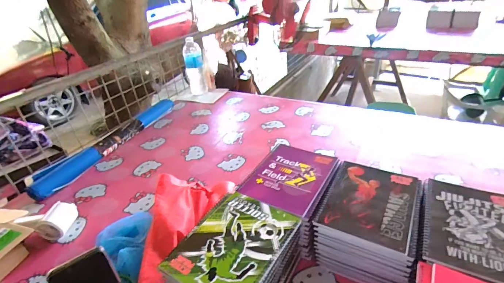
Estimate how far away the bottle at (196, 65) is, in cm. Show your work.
Edges: (189, 36), (199, 95)
Real size ≈ 26.6 cm
Size in pixels = sqrt((199 - 189)^2 + (95 - 36)^2) = 60 px
Focal length ≈ 290 px
Distance = focal length * real size / size in pixels = 290 * 26.6 / 60 = 128.6 cm
